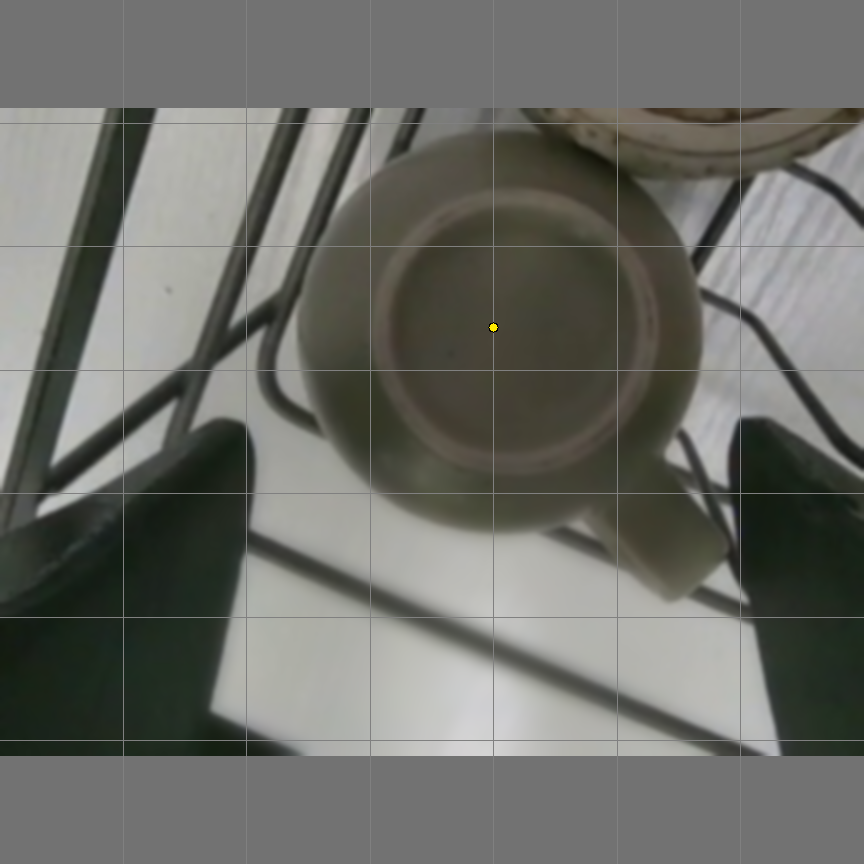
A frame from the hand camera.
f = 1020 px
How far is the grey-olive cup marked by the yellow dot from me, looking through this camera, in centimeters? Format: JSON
{"estimate_cm": 14.8}
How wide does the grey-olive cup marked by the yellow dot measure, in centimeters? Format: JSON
{"estimate_cm": 6.0}
